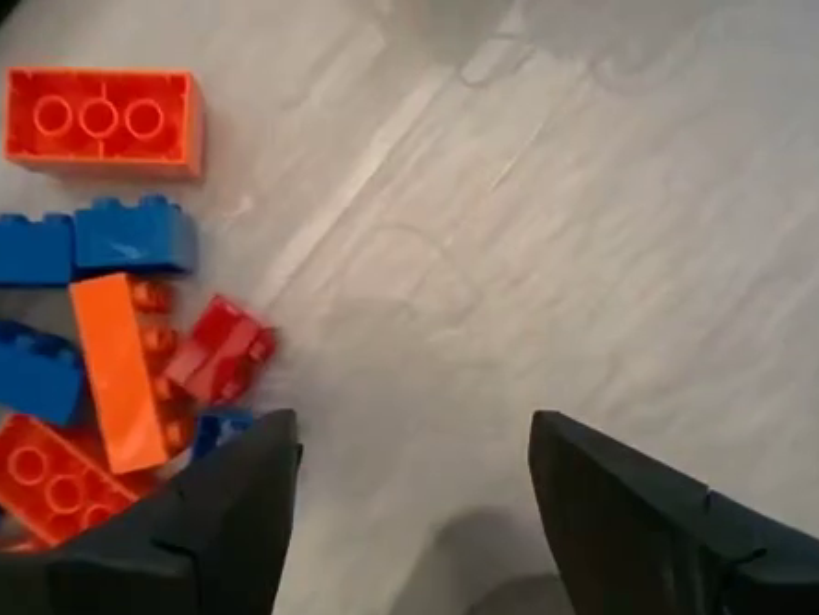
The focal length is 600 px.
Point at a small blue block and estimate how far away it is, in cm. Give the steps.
Pixel: (139, 239)
Edges: (135, 207), (135, 272)
Apparent size = 272 − 207 = 65 px
Real size ≈ 2.1 cm
Distance from the camera = focal length × real size / apparent size = 600 × 2.1 / 65 = 19.4 cm
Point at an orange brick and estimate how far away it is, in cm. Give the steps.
Pixel: (122, 303)
Edges: (116, 273), (158, 464)
Apparent size = √((158 − 116)² + (464 − 273)²) = 196 px
Real size ≈ 6.3 cm
Distance from the camera = focal length × real size / apparent size = 600 × 6.3 / 196 = 19.3 cm
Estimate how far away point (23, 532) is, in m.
0.21
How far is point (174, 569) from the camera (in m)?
0.06
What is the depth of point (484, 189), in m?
0.22
